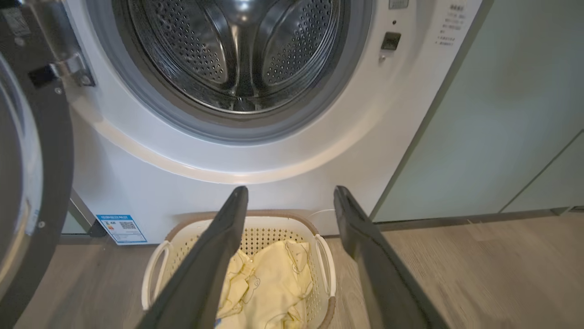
- Estimate how far from the lens the surface at (191, 143) is. In inches, please.
- Estimated at 14.4 inches.
- What is the depth value of the surface at (51, 239)? In inches, please.
- I'd estimate 9.8 inches.
- Which is nearer to the camera, would you say: the surface at (495, 57) or the surface at (184, 222)?
- It looks like the surface at (495, 57) is nearer.
- Give me the depth of the surface at (346, 142). In inches, please.
- The camera is 15.3 inches from the surface at (346, 142).
- What is the Euclidean distance between the surface at (191, 143) and the surface at (51, 239)? In inches, please.
- It's about 8.2 inches.
- The surface at (86, 179) closer than 6 inches to the lens? Yes or no?
- no
